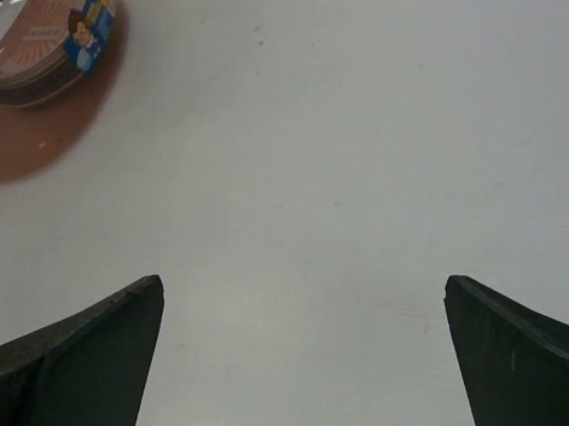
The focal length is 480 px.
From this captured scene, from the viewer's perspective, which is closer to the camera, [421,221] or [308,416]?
[308,416]

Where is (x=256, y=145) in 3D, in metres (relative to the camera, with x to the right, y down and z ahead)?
(-0.030, -0.075, 0.530)

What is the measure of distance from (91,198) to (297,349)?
1.054 ft

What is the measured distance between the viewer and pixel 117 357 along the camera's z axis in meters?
0.116

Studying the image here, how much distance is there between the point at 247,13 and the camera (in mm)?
623

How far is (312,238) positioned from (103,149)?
0.312 m

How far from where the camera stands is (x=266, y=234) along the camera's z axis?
1.575 feet

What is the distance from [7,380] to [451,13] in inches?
21.86

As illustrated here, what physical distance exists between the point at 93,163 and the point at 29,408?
56.6cm

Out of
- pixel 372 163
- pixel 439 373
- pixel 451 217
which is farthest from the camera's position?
pixel 372 163

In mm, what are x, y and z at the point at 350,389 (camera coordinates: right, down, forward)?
(56, 148, 394)

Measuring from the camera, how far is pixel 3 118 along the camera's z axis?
556 millimetres

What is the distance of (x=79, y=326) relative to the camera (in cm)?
10.3

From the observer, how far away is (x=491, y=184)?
425mm

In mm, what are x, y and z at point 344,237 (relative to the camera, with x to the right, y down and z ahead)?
(58, 23, 451)

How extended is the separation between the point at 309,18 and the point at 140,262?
35.3cm

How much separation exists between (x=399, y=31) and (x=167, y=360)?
42.8 cm

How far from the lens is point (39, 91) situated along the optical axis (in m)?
0.562

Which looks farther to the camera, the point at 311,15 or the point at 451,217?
the point at 311,15

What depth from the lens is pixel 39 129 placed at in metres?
0.604

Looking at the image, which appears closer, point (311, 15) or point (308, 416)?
point (308, 416)

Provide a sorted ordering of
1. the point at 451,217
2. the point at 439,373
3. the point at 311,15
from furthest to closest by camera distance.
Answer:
1. the point at 311,15
2. the point at 451,217
3. the point at 439,373

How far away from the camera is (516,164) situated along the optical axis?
16.70 inches
